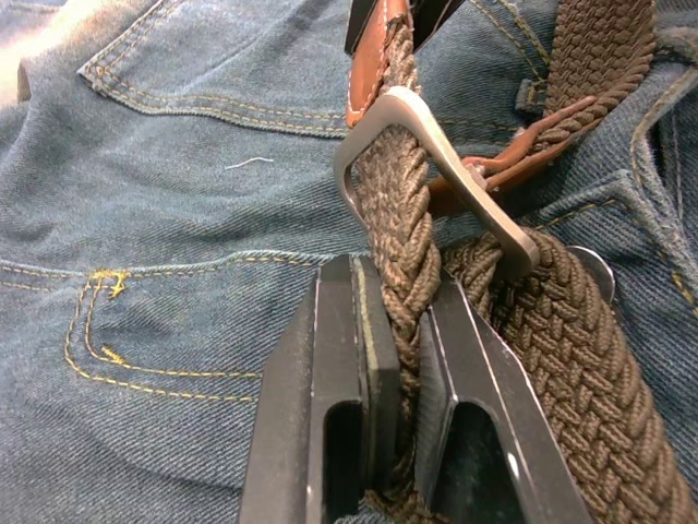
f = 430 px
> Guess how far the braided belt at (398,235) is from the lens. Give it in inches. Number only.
2.9
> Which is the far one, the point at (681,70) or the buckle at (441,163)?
point at (681,70)
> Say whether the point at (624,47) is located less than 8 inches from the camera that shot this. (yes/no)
Yes.
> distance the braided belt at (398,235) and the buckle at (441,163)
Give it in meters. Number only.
0.015
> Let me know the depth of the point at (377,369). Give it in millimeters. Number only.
60
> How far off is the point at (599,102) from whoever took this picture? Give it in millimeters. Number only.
105
